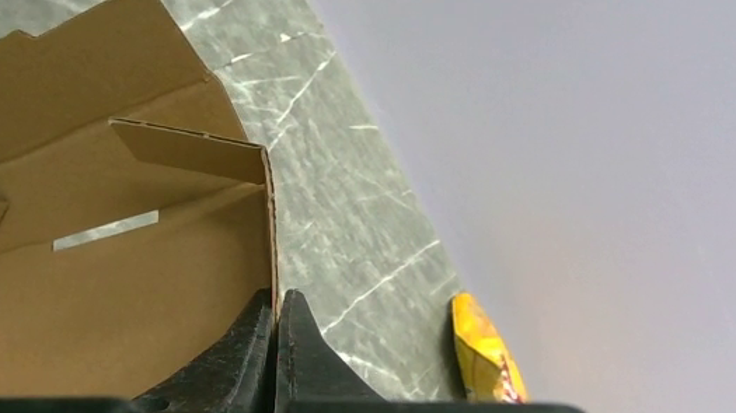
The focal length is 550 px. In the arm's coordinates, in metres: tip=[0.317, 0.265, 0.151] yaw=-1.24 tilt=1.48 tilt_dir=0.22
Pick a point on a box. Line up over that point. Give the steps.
Box: pixel (80, 126)
Spot straight below the gripper: (32, 397)
Offset right in the picture ≈ -0.050 m, ignoring height (the point only appears right of the landing spot because of the viewpoint)
Offset up in the picture ≈ 0.050 m
Picture right, in the arm's axes = (cos(yaw), sin(yaw)) = (cos(-1.24), sin(-1.24)) = (0.325, -0.946)
Picture up, in the arm's axes = (-sin(yaw), cos(yaw)) = (0.946, 0.325)
Move = offset right × picture right + offset up × picture up = -0.050 × (0.325, -0.946) + 0.050 × (0.946, 0.325) = (0.031, 0.064) m
Goal = tip + move = (0.317, 0.265) + (0.031, 0.064) = (0.348, 0.329) m
Length of the move = √(0.031² + 0.064²) = 0.071 m
Lined up before moving (within 0.02 m)? 0.071 ≥ 0.02, so no
